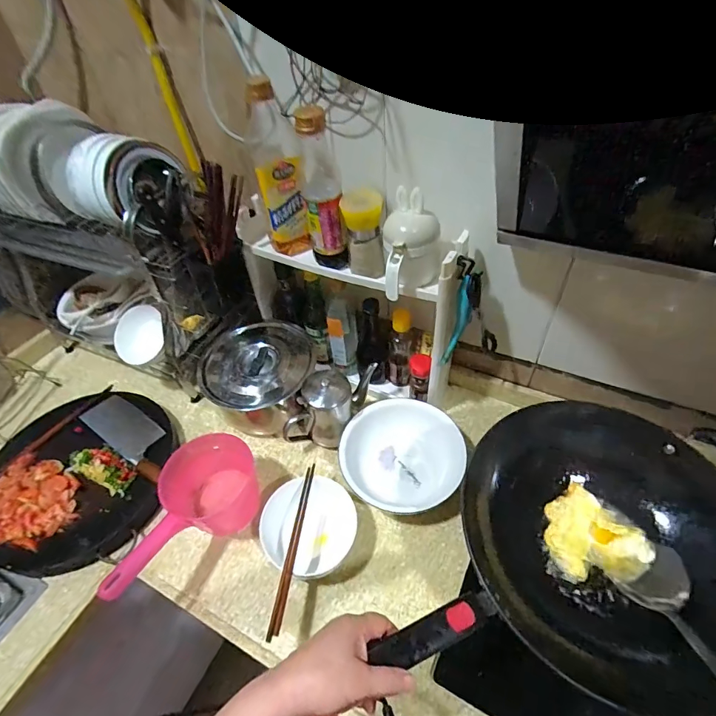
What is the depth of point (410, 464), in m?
0.700
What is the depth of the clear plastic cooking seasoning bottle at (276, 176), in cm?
62.6
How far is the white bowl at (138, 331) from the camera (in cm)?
83.7
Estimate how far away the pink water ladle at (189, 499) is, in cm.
64.9
